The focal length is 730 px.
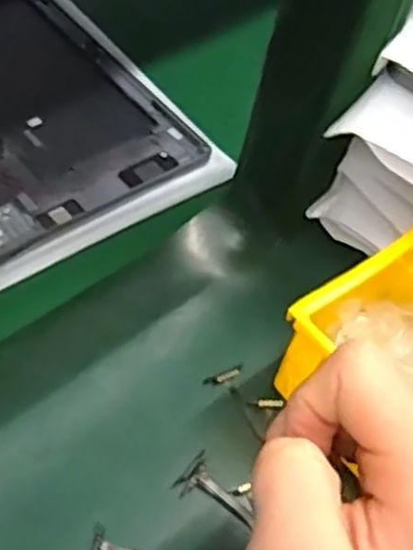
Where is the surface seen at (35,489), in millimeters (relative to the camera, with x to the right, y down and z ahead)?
(-78, 97, 324)

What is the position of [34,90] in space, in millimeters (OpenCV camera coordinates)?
(-118, -126, 485)

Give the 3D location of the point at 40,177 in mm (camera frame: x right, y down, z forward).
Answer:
(-102, -60, 438)

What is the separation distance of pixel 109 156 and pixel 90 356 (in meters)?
0.145

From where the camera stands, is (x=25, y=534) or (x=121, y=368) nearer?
(x=25, y=534)

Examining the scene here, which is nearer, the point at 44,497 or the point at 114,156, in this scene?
the point at 44,497

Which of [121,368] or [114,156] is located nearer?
[121,368]

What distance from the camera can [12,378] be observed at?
14.00 inches

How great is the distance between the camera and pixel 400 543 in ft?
0.665

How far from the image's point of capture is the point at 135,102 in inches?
19.39

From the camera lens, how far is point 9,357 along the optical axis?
0.363 meters

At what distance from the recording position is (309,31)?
33.5 cm

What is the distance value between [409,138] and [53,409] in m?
0.211

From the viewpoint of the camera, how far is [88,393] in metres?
0.357

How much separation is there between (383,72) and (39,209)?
203 mm

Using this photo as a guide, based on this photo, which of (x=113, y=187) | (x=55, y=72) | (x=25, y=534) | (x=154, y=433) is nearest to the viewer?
(x=25, y=534)

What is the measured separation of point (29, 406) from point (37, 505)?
4.9 centimetres

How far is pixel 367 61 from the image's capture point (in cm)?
34.1

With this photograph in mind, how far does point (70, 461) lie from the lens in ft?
1.098

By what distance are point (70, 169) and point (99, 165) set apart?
0.019 metres

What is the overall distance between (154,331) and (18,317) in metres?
0.073

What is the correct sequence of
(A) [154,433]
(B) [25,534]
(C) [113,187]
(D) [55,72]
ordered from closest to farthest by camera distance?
(B) [25,534] < (A) [154,433] < (C) [113,187] < (D) [55,72]

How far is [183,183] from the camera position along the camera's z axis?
451mm
